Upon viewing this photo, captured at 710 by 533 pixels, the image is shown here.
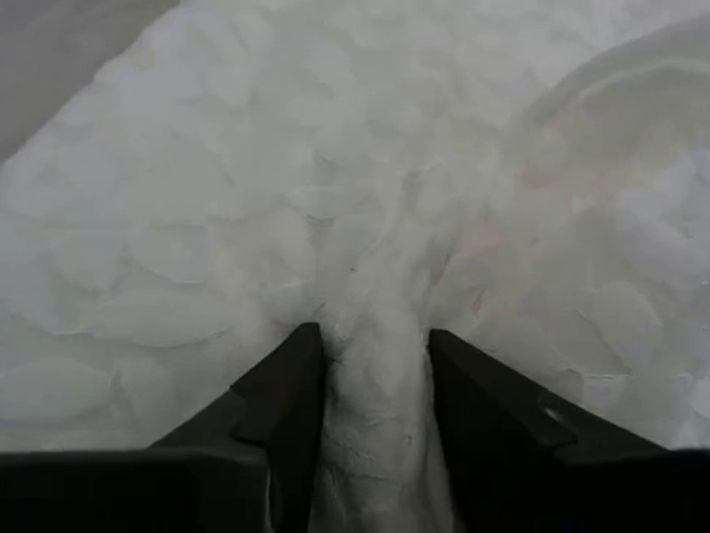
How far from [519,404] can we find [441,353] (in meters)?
0.025

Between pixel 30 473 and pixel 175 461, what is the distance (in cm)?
1.1

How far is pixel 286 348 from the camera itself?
9.3cm

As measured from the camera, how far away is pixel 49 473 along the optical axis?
34 millimetres

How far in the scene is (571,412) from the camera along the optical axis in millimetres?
69

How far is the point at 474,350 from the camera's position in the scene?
9.4 centimetres

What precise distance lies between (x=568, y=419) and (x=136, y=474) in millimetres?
56

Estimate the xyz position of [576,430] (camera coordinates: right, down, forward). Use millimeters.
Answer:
(29, 21, 64)

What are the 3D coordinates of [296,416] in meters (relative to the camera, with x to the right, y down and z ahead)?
(-0.009, 0.023, 0.073)

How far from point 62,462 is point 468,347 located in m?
0.076

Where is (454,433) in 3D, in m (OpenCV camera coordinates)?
(0.018, 0.030, 0.088)

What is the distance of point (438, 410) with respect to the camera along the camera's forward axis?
0.315 feet

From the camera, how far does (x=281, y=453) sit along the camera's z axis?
0.063m

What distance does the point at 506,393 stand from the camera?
75 mm

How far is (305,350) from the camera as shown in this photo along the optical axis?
0.093m

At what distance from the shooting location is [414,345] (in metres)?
0.104
